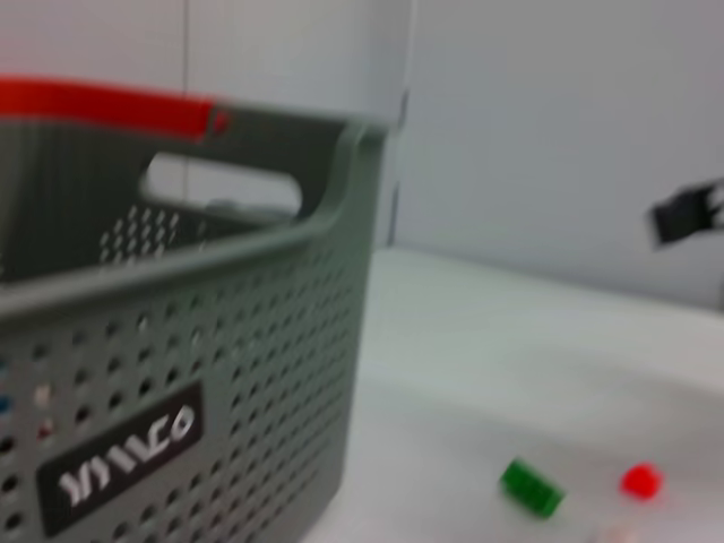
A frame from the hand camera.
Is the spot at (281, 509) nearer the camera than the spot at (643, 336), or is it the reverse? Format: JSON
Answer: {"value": "spot at (281, 509)"}
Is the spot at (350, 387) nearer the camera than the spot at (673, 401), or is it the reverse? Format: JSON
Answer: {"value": "spot at (350, 387)"}
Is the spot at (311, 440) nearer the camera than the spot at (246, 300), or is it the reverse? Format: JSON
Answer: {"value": "spot at (246, 300)"}
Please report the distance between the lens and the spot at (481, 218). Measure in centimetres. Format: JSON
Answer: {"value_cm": 87.0}
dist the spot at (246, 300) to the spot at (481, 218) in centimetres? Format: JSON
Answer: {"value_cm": 67.7}
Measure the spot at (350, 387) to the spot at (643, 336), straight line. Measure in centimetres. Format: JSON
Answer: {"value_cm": 42.9}
